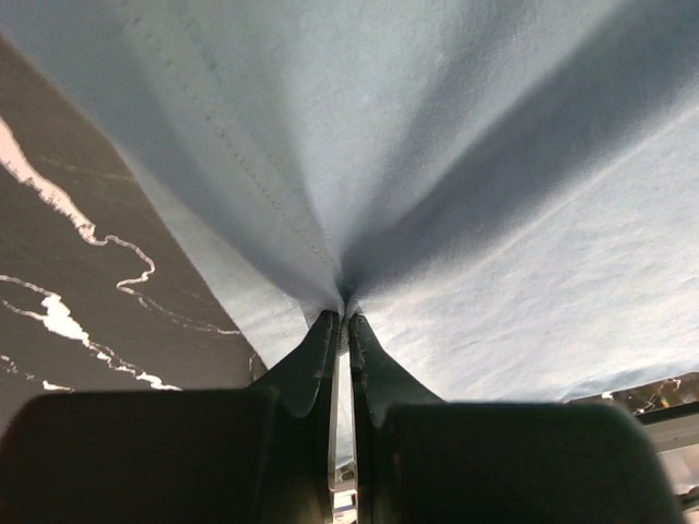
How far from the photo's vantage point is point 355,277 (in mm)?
152

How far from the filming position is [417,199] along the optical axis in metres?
0.137

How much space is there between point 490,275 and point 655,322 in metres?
0.129

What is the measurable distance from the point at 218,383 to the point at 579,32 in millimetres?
199

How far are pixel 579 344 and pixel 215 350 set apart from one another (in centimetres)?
19.6

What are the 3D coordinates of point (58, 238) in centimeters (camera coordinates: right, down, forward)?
(-8.9, -0.8, 12.8)

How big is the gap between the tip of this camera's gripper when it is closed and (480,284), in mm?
64

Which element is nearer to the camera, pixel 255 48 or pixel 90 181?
pixel 255 48

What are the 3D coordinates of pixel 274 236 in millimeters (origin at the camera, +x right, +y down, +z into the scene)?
(-25, -10, 137)

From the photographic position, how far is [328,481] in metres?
0.063

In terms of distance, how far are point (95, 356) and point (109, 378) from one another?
0.064 ft

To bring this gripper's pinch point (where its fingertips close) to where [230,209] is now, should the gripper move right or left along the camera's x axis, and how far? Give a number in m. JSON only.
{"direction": "left", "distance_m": 0.034}

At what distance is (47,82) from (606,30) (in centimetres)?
13.3

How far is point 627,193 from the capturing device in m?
0.152

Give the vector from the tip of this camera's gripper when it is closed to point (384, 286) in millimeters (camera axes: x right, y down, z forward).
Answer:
(14, -12, 9)

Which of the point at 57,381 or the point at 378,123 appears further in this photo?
the point at 57,381

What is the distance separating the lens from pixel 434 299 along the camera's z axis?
180mm

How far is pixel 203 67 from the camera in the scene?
96mm

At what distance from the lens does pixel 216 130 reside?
4.26 inches

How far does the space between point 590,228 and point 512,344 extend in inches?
3.29

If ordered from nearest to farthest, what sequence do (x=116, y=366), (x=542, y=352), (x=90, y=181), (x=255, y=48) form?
(x=255, y=48), (x=90, y=181), (x=116, y=366), (x=542, y=352)

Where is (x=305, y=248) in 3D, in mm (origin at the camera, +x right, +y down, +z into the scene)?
(-15, -6, 142)

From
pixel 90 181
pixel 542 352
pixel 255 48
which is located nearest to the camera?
pixel 255 48

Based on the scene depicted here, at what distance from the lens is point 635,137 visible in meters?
0.128

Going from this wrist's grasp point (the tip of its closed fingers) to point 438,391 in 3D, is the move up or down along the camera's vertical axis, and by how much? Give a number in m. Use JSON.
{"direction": "down", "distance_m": 0.056}

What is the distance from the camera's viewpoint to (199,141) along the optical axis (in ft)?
0.360

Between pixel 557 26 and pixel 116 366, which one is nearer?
pixel 557 26
